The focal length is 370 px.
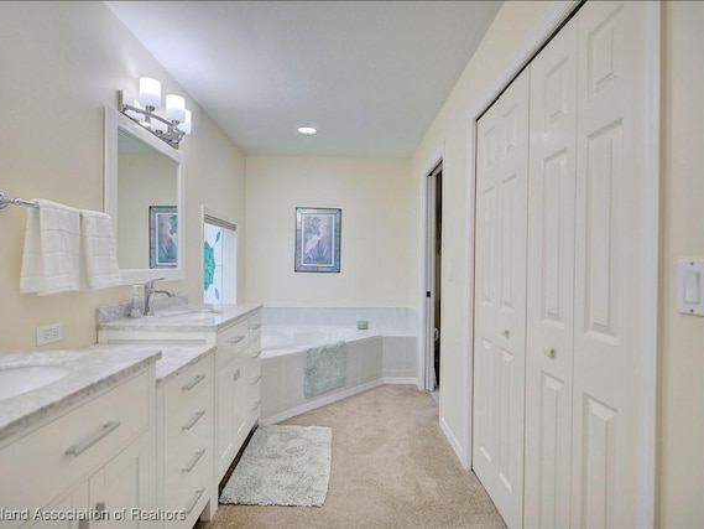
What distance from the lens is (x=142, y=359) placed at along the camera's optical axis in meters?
1.12

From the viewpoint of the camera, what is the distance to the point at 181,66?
85.1 inches

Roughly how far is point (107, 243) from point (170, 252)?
0.76 m

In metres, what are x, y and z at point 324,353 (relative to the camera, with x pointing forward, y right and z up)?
(3.14, -0.23, -0.75)

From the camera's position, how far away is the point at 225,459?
1915 mm

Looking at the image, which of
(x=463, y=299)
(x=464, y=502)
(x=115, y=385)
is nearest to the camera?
(x=115, y=385)

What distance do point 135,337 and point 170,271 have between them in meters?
0.68

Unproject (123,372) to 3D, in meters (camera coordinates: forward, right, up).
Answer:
(1.02, -0.62, -0.29)

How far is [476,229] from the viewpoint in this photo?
202 cm

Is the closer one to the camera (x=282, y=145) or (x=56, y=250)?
(x=56, y=250)

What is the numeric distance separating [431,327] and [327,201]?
1.77m

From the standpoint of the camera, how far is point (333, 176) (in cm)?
416

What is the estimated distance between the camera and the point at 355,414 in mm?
2924

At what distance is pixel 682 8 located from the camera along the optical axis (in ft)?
2.46

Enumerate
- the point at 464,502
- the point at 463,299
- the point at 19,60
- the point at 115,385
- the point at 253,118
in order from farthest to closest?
the point at 253,118 → the point at 463,299 → the point at 464,502 → the point at 19,60 → the point at 115,385

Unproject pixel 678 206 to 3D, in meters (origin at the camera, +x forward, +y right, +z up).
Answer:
(0.76, 0.67, 0.12)

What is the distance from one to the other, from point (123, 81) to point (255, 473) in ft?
6.98

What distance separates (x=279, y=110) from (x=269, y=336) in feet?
7.09

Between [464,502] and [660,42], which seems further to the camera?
[464,502]

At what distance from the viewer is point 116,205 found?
5.73 feet

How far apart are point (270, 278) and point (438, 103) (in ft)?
8.20

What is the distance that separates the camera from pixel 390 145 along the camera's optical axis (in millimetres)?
3658

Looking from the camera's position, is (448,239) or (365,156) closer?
(448,239)
